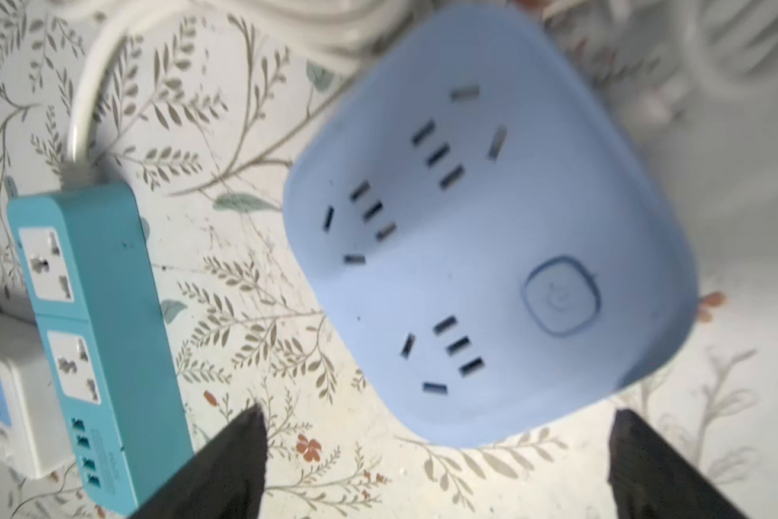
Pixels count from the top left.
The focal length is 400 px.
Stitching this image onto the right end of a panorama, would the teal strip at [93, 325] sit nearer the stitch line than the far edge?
yes

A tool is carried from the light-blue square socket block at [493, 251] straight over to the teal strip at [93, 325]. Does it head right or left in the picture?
left

